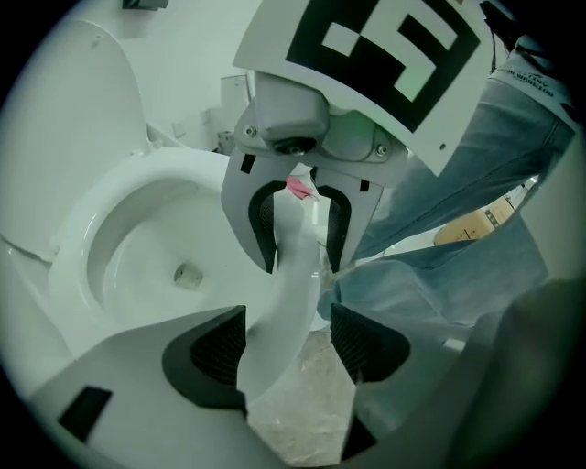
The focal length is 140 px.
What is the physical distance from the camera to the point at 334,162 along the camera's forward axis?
0.296 ft

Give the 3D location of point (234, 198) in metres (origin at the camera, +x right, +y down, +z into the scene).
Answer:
(-0.050, -0.030, 0.109)

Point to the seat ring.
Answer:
(286, 301)

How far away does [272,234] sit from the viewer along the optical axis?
0.137 meters

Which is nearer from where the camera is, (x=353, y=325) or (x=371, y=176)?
(x=353, y=325)

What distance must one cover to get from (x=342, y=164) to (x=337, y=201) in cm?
3.1

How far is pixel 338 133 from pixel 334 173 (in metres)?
0.029

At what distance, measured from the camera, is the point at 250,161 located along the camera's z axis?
0.099 meters

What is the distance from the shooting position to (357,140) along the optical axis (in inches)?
3.00

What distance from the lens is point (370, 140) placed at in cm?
7.5

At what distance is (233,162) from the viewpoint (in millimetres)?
98

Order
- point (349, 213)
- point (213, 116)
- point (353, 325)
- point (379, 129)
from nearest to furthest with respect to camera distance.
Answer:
1. point (353, 325)
2. point (379, 129)
3. point (349, 213)
4. point (213, 116)

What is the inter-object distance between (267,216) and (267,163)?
0.050 metres

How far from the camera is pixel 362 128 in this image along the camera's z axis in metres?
0.072

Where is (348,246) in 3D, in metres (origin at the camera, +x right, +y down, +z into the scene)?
(0.049, 0.012, 0.120)

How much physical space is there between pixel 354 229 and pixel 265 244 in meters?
0.082

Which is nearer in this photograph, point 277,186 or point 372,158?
point 372,158

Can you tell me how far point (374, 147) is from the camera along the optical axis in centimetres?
7.9
